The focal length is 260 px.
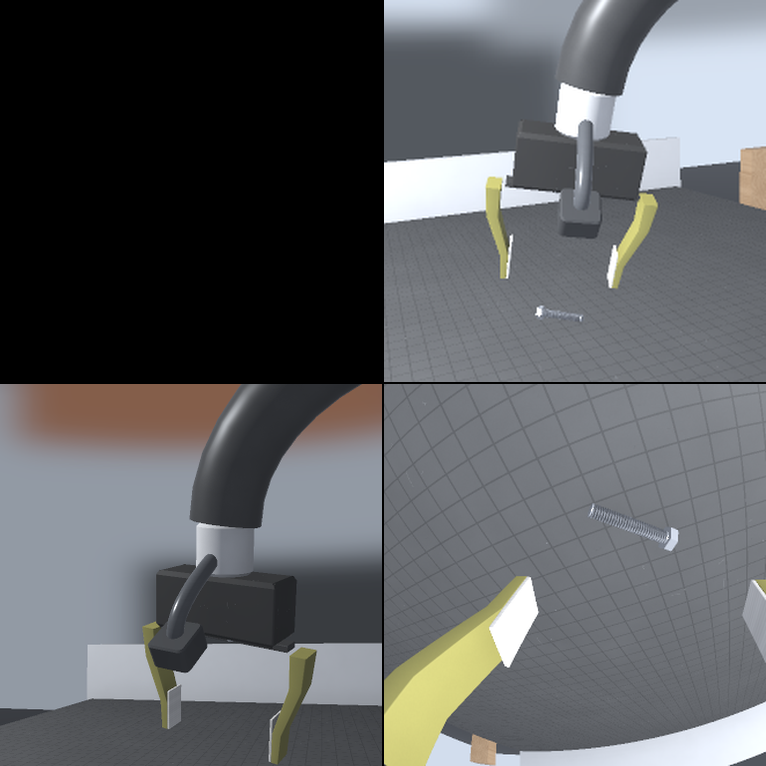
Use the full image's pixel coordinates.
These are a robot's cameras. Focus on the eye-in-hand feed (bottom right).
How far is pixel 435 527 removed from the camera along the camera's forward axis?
0.472ft

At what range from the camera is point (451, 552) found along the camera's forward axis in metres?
0.156

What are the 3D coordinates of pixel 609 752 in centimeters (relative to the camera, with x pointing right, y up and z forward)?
(5.7, -44.7, 53.3)

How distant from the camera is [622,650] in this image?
223mm

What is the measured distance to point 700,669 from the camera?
0.258 m

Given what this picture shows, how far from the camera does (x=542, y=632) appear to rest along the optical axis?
20.6 cm

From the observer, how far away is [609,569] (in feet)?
0.524

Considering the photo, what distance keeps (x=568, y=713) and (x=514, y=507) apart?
0.323 m

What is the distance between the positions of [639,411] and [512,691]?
31.7cm

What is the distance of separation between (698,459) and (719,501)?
30mm

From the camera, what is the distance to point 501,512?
136mm

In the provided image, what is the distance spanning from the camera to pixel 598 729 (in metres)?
0.419

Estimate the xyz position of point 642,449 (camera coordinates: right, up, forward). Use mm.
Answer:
(30, 60, 109)

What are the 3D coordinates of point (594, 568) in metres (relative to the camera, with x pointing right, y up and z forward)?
(0.012, 0.004, 0.160)

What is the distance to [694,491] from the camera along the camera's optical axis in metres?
0.120

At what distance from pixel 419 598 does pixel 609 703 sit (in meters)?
0.262
